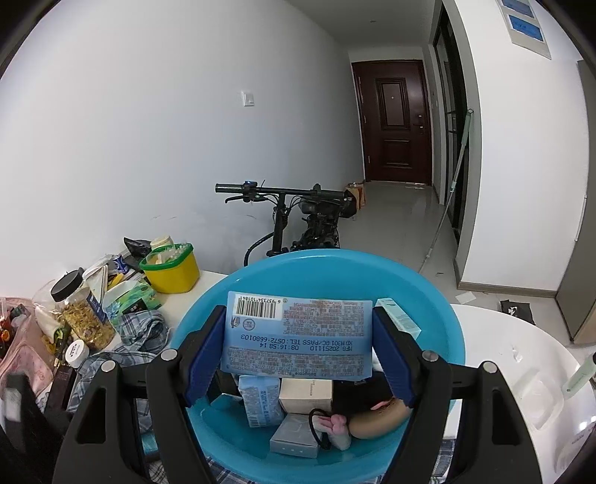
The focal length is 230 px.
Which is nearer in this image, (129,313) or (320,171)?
(129,313)

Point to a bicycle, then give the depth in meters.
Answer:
[320,225], 1.360 meters

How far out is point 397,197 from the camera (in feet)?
10.026

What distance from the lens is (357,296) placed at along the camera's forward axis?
1.190 ft

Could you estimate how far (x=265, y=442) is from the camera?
17.8 cm

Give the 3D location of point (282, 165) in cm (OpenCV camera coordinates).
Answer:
(-9.5, -57.8, 150.4)

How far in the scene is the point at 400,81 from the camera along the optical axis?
2658 millimetres

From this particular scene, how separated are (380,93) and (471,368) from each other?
13.394 ft

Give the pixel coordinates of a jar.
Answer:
(84, 317)

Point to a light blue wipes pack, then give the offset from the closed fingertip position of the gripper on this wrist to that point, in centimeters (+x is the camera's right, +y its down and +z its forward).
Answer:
[298,337], offset (0.0, 0.5, -2.7)

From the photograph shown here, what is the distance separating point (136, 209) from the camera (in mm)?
662

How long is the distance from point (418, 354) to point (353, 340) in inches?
1.39

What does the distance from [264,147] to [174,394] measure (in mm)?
1416

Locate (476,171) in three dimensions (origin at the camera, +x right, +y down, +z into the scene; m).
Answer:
(1.058, -0.457, 0.980)

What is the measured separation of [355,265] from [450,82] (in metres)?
2.686

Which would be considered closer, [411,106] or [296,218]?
[296,218]

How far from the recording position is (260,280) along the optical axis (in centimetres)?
37.1

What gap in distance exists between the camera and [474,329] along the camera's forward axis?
27.8 centimetres

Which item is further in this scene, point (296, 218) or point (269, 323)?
point (296, 218)

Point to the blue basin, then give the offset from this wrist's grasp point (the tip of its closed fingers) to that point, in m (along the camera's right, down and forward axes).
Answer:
[443,324], offset (0.169, 0.050, 0.085)

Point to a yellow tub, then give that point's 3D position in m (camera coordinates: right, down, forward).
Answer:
(171, 272), at (-0.279, 0.052, 0.456)

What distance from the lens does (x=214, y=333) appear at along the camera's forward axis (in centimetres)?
9.1
